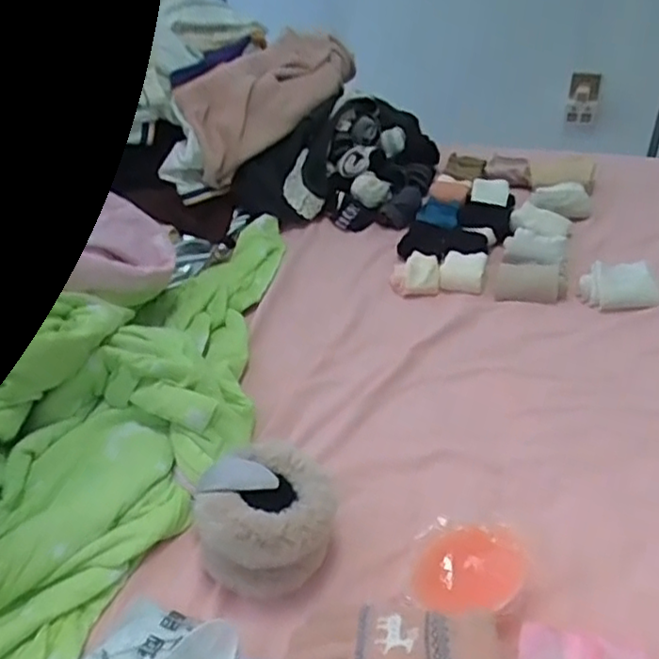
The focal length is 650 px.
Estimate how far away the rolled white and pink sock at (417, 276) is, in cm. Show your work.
Opposite edges: (390, 277), (439, 277)
Real span ≈ 7.8 cm
Span in pixels = 439 − 390 = 49 px
Distance from the camera = focal length × real span ÷ span in pixels = 650 × 7.8 ÷ 49 = 103.5 cm
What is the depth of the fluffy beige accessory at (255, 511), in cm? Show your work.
Opposite edges: (265, 441), (265, 599)
Real span ≈ 16.5 cm
Span in pixels = 599 − 441 = 158 px
Distance from the camera = focal length × real span ÷ span in pixels = 650 × 16.5 ÷ 158 = 67.9 cm
